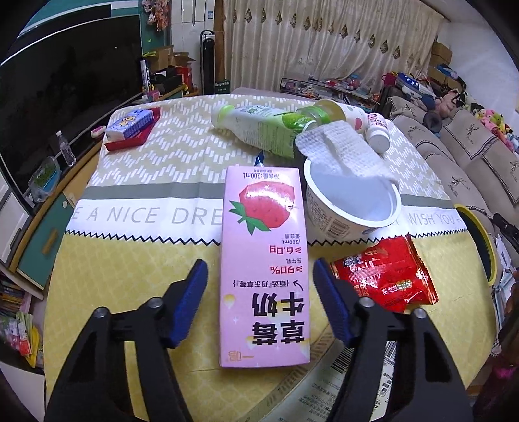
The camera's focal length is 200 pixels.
Euclidean distance the yellow tablecloth at (130, 292) to the matt cloth tablecloth at (136, 266): 24 mm.
3D dist the red snack wrapper at (386, 276) to the flat pink strawberry milk carton at (263, 260): 112 mm.
the flat pink strawberry milk carton at (263, 260) aperture needed: 47 mm.
